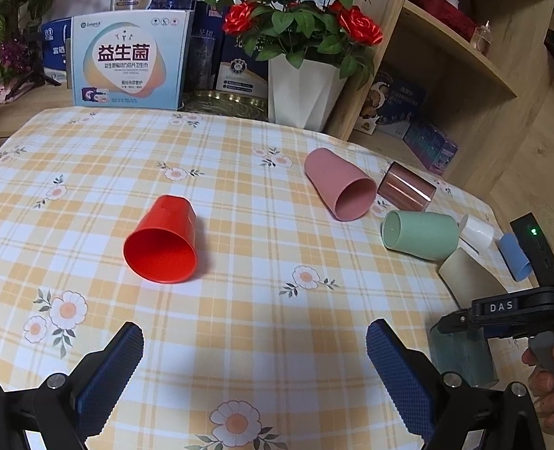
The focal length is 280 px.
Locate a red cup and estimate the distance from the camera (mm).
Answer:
(162, 240), 258 mm

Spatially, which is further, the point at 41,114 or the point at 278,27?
the point at 41,114

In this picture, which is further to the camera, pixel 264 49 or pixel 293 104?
pixel 293 104

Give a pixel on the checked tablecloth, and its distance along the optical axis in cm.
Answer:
(255, 304), 25.6 cm

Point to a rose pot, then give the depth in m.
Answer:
(304, 93), 0.495 m

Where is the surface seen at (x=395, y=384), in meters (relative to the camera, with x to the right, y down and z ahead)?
(0.044, 0.056, 0.080)

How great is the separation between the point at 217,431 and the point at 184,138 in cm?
42.3

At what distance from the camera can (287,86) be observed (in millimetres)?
497

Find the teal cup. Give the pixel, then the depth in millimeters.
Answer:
(462, 356), 274 millimeters

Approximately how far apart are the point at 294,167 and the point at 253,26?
262mm

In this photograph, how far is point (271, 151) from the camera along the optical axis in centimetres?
47.5

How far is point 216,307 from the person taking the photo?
0.24 meters

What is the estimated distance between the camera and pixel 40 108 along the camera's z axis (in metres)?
0.48

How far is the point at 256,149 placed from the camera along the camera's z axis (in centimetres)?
46.5

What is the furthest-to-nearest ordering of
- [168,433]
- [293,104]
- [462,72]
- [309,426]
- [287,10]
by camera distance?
1. [462,72]
2. [293,104]
3. [287,10]
4. [309,426]
5. [168,433]

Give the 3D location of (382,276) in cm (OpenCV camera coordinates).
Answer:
(13.6, 6.3, 33.3)

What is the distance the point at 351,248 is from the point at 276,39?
0.38 meters

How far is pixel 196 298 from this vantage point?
0.791ft

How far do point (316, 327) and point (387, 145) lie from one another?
0.69 meters

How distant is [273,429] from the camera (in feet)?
0.58

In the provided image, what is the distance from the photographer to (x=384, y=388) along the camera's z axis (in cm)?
22.3
